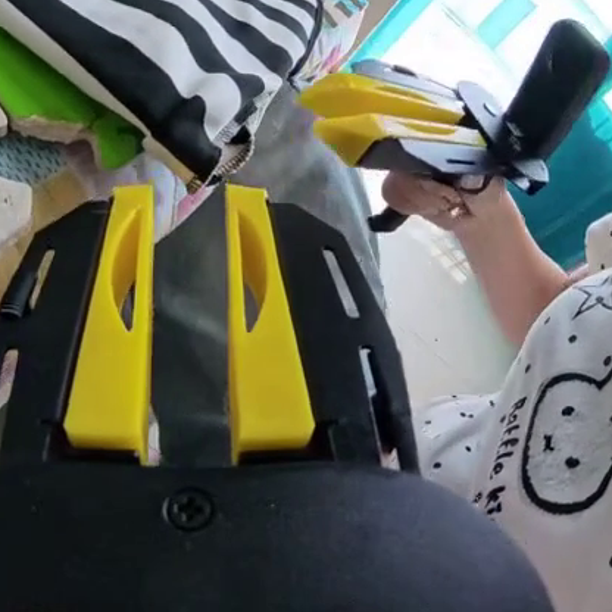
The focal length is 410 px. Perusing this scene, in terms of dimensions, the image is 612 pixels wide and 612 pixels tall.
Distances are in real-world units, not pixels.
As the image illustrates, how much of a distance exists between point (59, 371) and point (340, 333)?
55 millimetres

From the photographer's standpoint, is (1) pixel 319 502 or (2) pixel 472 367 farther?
(2) pixel 472 367

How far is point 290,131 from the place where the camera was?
47.9 cm

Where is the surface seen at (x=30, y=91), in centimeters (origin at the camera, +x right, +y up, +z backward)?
(-15.7, 11.7, -17.7)

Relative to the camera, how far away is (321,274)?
9.5 centimetres

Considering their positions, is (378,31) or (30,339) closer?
(30,339)

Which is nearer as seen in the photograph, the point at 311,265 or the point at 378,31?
the point at 311,265

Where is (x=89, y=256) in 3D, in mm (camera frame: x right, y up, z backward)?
(-49, 10, -85)

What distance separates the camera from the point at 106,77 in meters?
0.189

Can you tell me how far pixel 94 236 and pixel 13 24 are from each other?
0.688 ft

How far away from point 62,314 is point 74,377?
0.048 ft

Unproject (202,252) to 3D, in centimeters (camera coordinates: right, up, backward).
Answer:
(-12.1, 6.1, -47.4)

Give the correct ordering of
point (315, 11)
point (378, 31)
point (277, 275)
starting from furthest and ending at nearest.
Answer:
point (378, 31), point (315, 11), point (277, 275)

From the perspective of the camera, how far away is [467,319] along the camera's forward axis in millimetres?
1984

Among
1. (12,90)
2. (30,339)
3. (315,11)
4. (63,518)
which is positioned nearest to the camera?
(63,518)

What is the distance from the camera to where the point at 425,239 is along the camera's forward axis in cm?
204.7

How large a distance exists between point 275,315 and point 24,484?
5.5 centimetres

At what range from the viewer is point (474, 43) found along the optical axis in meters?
1.811

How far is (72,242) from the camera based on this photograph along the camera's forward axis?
86mm

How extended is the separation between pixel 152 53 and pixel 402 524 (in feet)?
0.876

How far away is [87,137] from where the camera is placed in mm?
203

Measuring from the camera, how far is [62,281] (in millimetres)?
79

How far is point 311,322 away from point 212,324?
1.344ft
